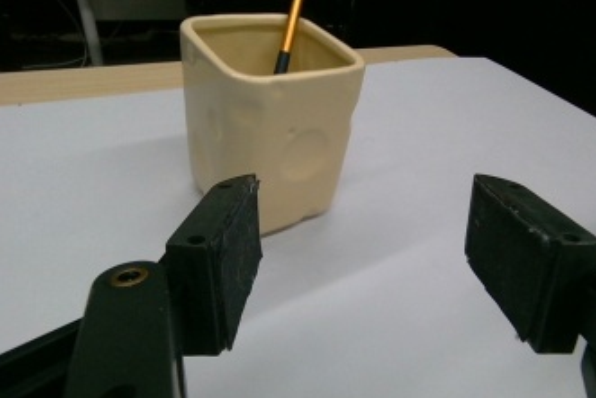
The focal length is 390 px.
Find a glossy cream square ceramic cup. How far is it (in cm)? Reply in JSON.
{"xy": [267, 117], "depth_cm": 18.4}
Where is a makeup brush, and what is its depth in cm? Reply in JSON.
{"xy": [281, 54], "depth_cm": 23.6}
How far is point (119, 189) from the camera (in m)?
0.256
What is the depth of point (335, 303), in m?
0.221
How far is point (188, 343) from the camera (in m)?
0.077
